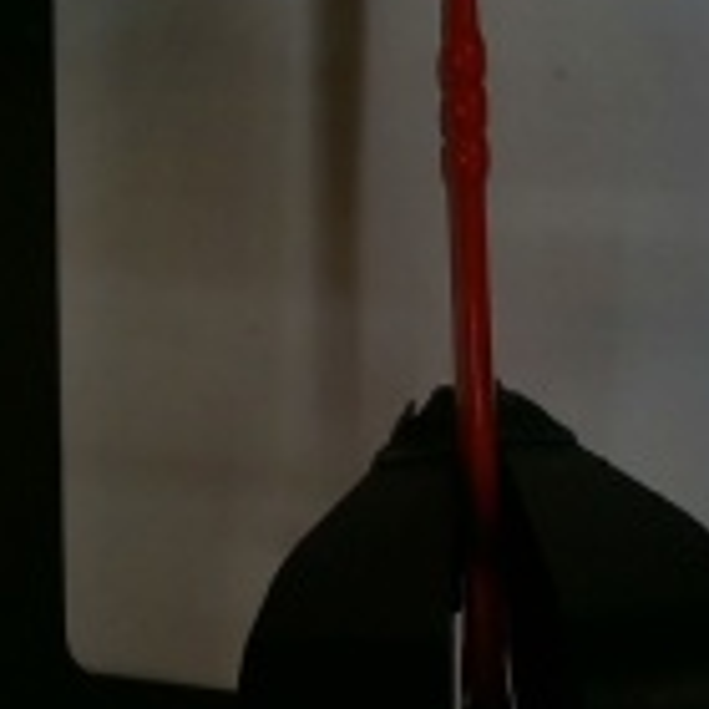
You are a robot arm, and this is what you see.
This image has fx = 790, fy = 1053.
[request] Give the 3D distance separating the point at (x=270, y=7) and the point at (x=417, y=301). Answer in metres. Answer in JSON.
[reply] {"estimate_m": 0.062}
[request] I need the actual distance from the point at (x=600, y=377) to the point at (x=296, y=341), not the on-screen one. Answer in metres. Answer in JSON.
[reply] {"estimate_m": 0.074}
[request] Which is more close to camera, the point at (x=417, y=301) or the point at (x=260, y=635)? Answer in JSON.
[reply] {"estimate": "point at (x=260, y=635)"}
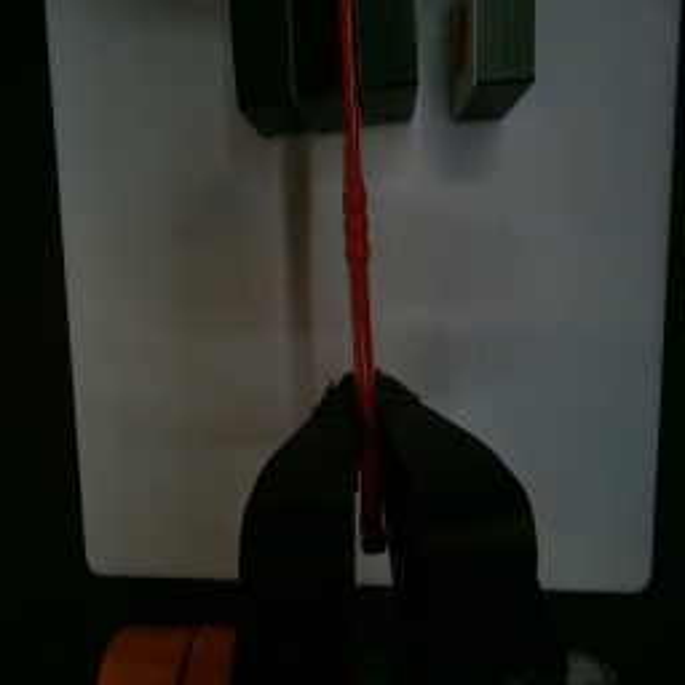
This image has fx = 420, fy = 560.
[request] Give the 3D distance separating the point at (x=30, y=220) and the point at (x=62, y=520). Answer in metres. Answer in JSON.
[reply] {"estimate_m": 0.109}
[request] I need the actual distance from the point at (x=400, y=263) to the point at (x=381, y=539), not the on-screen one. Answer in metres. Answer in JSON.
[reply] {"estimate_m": 0.103}
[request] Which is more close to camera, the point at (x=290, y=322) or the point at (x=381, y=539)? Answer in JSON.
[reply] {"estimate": "point at (x=381, y=539)"}
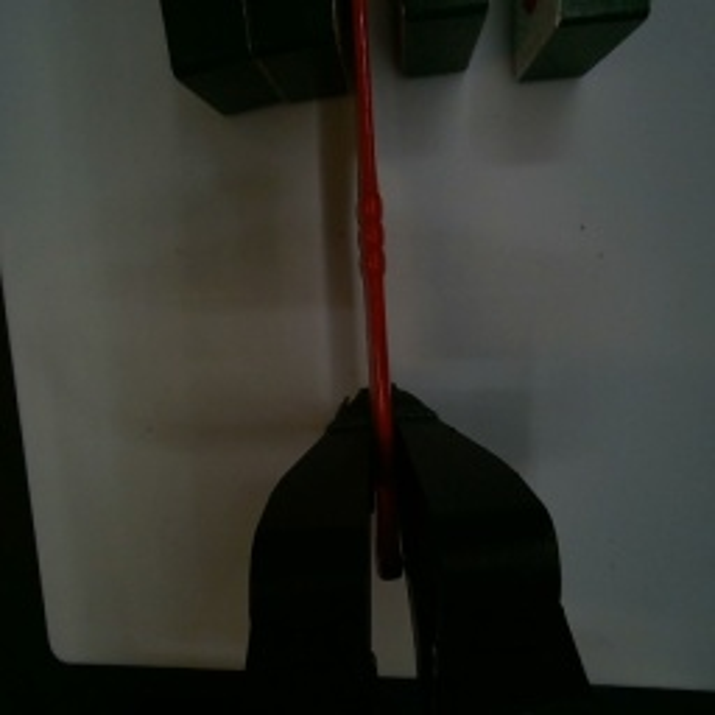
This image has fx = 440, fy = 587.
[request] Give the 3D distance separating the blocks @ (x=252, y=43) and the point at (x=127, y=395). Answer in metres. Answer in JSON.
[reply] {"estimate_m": 0.105}
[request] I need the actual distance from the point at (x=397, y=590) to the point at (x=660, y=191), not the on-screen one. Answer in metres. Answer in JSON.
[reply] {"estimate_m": 0.132}
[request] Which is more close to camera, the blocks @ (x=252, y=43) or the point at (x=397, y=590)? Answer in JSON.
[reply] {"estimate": "blocks @ (x=252, y=43)"}
